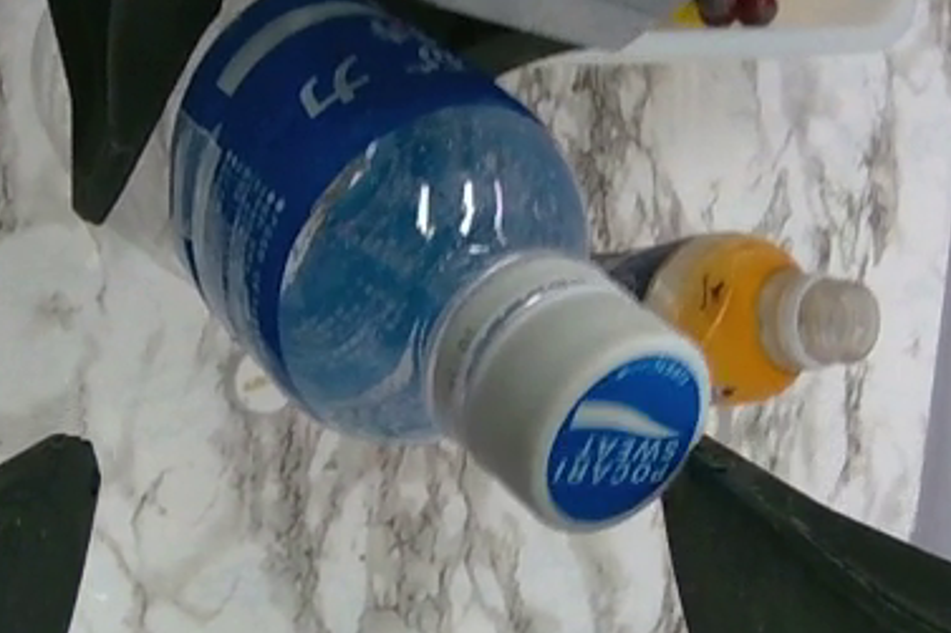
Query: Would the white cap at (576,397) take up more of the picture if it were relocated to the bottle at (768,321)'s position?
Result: No.
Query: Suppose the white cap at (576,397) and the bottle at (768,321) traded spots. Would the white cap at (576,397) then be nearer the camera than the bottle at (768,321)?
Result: No.
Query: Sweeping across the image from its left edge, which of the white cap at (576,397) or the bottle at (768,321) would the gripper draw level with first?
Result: The white cap.
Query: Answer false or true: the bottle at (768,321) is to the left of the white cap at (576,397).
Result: False.
